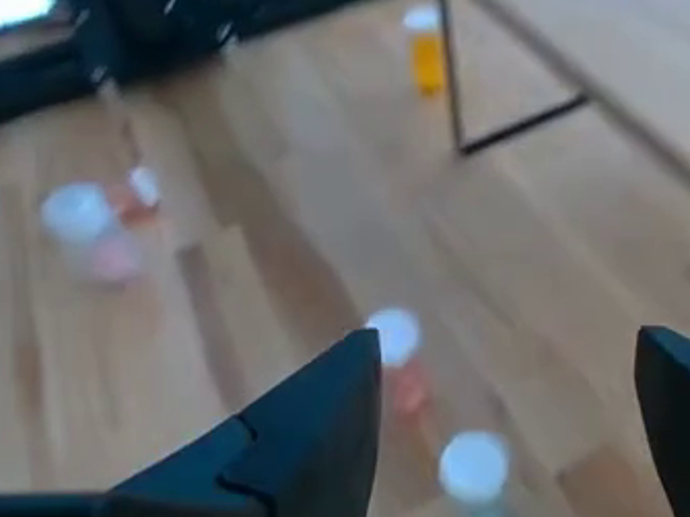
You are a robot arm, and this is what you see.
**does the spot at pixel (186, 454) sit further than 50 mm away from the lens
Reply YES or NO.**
YES

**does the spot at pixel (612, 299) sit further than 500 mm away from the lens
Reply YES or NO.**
NO

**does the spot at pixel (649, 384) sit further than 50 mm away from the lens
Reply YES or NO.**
YES

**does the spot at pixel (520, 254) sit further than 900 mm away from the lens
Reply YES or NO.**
NO

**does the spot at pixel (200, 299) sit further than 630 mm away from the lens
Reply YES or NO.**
NO

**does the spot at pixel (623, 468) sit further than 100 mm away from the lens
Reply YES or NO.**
YES

